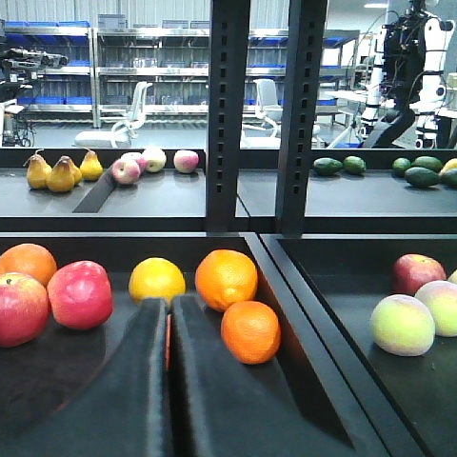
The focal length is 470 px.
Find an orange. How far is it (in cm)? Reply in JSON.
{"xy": [250, 333], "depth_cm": 55.7}
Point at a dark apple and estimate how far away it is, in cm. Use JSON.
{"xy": [413, 270], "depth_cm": 73.7}
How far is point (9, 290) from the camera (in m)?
0.592
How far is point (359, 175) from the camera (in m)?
1.526
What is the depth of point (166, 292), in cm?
66.1
